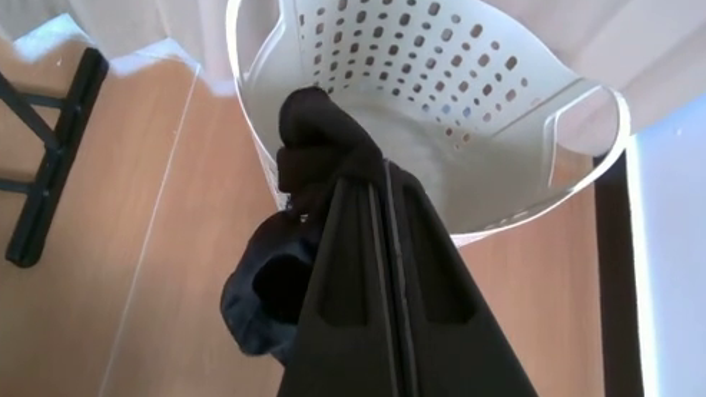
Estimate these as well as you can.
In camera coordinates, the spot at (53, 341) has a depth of 70 cm.
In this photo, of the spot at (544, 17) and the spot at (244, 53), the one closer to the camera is the spot at (244, 53).
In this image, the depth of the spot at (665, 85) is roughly 73 cm.
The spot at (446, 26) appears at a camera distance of 71 cm.
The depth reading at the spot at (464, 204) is 78 cm.
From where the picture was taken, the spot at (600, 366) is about 84 cm away.
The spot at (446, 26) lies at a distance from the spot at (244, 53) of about 33 cm.
